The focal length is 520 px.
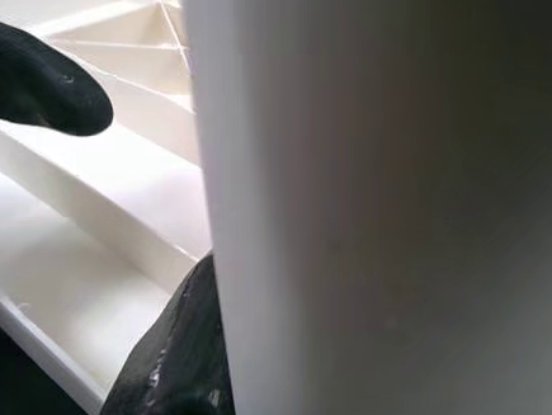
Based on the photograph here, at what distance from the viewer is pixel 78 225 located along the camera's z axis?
0.738 feet

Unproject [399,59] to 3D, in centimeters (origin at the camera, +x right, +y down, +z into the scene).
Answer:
(1.1, -1.3, 4.4)

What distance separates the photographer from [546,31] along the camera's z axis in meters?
0.040

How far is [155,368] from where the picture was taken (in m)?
0.063

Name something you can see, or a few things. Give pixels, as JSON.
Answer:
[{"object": "held leg", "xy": [420, 210]}]

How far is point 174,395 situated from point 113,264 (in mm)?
157

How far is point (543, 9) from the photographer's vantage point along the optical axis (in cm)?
3.9

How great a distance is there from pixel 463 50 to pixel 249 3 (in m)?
0.021

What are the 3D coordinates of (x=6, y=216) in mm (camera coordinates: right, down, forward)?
(-113, 4, 227)

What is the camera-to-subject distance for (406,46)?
0.141 ft

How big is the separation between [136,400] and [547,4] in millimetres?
58

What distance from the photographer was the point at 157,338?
6.7cm

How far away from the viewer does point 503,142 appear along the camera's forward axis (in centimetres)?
4.4

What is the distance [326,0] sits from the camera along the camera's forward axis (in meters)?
0.044
